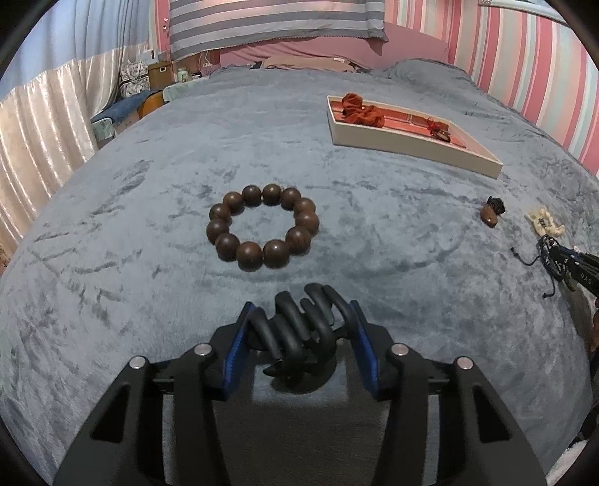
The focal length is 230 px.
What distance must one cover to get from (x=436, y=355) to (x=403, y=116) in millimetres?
539

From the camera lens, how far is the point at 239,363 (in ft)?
0.254

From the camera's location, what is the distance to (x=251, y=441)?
0.283ft

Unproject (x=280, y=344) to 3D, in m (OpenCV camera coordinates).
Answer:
(-0.008, 0.041, 0.089)

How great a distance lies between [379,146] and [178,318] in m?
0.328

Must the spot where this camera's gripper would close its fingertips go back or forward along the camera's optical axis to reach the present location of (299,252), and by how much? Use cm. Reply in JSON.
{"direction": "forward", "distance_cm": 4.2}

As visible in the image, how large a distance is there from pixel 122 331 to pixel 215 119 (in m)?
0.437

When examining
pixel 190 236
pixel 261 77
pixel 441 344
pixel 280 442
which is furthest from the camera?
pixel 261 77

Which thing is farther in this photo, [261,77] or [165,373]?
[261,77]

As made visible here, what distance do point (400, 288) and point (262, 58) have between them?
196.5cm

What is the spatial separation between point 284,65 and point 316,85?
2.589ft

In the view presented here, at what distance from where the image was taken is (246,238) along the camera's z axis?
0.186m

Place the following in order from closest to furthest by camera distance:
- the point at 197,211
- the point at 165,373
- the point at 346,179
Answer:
the point at 165,373, the point at 197,211, the point at 346,179

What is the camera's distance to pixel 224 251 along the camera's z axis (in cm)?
16.3

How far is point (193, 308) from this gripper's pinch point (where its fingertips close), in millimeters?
71

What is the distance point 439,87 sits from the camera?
853 mm

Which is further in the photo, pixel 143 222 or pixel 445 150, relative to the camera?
pixel 445 150

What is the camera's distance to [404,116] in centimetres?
45.7

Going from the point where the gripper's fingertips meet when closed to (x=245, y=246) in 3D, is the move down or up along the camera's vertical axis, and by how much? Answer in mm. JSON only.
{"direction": "up", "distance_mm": 34}

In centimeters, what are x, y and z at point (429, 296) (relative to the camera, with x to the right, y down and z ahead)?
(9.7, 3.8, 15.0)

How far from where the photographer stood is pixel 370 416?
97 millimetres

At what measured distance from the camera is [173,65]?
53.72 inches

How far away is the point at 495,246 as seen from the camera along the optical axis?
0.184 meters

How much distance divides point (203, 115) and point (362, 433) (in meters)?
0.582

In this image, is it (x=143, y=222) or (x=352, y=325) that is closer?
(x=352, y=325)

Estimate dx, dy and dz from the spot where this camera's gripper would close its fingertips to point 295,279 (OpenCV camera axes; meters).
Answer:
(-0.003, -0.011, 0.030)

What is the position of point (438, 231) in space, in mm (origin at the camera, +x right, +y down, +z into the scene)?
(135, -13, 195)
